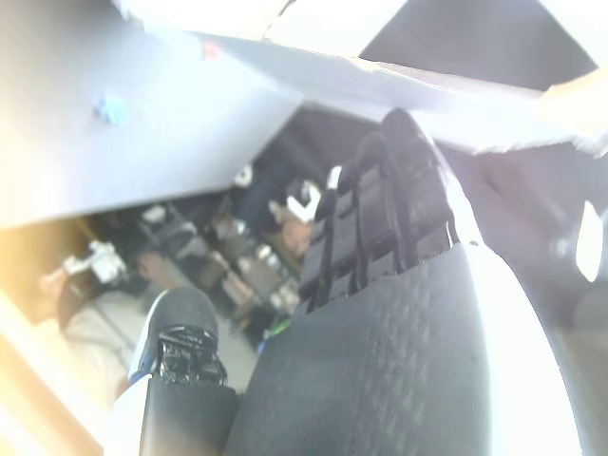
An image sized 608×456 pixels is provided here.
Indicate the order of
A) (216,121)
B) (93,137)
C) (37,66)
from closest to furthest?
(37,66) < (93,137) < (216,121)

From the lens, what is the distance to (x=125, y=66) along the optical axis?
303 mm

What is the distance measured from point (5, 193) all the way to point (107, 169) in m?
0.114

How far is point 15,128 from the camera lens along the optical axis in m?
0.270

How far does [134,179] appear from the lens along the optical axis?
470mm

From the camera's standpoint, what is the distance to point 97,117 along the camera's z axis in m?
0.327

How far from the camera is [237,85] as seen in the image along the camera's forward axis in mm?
464

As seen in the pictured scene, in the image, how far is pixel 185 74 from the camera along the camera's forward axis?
371 millimetres

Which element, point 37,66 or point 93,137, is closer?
point 37,66

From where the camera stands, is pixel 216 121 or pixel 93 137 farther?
pixel 216 121

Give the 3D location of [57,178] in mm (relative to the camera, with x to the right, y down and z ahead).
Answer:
(-309, -74, 355)

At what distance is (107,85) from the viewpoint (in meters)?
0.305

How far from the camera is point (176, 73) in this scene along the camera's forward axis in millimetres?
359

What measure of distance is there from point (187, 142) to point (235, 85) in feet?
0.387

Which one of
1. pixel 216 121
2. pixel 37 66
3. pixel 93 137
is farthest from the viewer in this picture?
pixel 216 121

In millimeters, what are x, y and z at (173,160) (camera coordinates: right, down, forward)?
(-246, -134, 506)

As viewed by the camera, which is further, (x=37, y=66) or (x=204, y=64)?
(x=204, y=64)

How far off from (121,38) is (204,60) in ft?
0.368

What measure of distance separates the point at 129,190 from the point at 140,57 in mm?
240

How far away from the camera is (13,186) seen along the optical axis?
12.45 inches

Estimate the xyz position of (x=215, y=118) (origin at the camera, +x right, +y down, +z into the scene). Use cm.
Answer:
(-17.4, -19.7, 49.4)

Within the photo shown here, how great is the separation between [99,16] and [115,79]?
69 mm

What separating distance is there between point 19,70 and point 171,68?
0.146m
